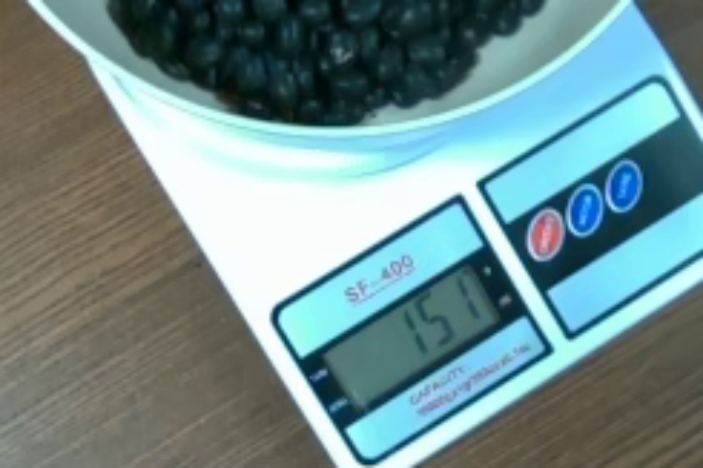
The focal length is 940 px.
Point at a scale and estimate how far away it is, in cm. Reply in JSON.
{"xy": [431, 277], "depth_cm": 27.8}
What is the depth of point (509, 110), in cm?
28.0
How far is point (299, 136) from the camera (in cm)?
19.8
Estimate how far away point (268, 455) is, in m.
0.292
